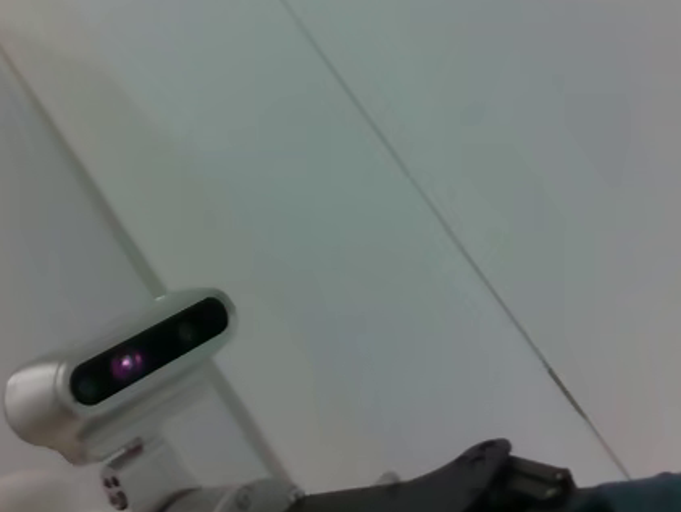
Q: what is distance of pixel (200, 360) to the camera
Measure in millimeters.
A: Close to 379 millimeters.
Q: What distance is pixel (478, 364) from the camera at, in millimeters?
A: 819 millimeters.
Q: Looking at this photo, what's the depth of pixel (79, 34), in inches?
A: 44.9 inches from the camera.
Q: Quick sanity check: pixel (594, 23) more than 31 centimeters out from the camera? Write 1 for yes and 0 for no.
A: 1
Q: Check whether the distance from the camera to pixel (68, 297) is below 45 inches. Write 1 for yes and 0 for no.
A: 0
